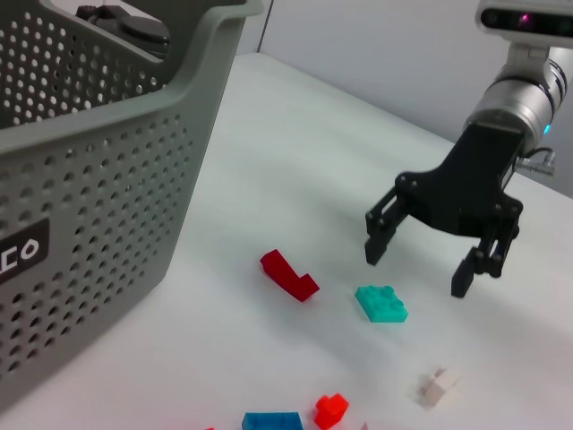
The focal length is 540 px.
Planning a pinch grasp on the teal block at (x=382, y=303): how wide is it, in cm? 3.5 cm
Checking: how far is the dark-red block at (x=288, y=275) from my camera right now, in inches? 16.6 in
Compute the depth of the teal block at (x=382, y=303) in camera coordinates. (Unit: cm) 43.0 cm
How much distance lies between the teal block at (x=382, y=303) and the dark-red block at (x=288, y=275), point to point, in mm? 78 mm
